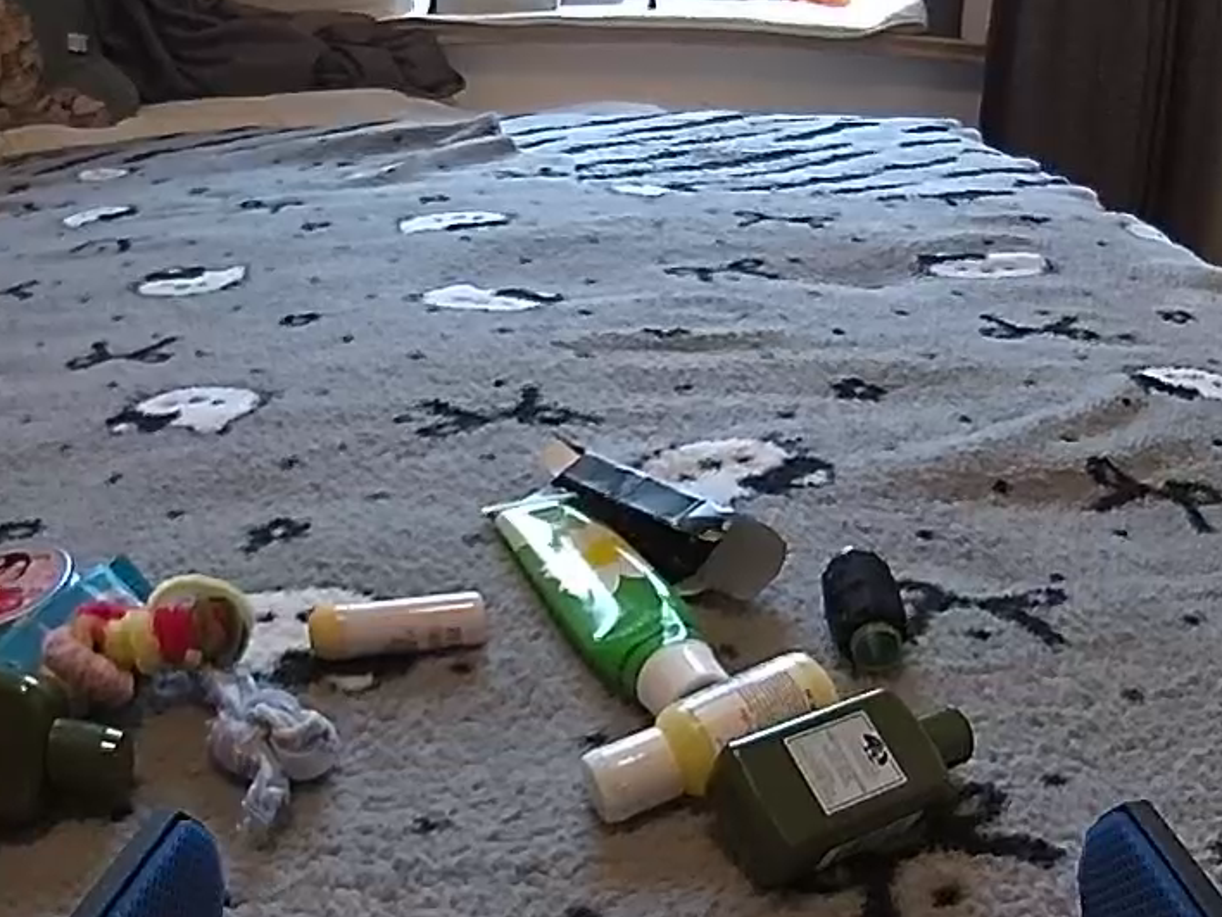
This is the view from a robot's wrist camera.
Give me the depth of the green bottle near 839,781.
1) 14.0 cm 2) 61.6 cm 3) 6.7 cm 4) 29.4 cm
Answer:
4
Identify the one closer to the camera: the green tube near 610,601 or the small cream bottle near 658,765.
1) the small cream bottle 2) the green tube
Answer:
1
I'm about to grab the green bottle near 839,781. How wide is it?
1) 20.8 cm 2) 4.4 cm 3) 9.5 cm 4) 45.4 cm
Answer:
2
